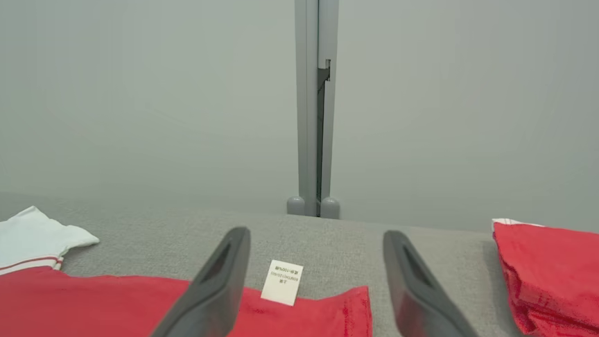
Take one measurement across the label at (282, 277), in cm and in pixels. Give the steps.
True size ≈ 2.9 cm
Edges: (277, 301), (286, 263)
Size in the image = √((286 − 277)² + (301 − 263)²) = 39 px
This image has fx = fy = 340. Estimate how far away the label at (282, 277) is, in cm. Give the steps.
Depth = focal length × true size / size in the image = 340 × 2.9 / 39 = 25.3 cm
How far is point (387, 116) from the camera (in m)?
0.598
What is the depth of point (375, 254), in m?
0.327
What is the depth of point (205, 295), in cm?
7.8
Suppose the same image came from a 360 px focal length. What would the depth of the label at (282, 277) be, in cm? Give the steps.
Depth = focal length × true size / size in the image = 360 × 2.9 / 39 = 26.8 cm
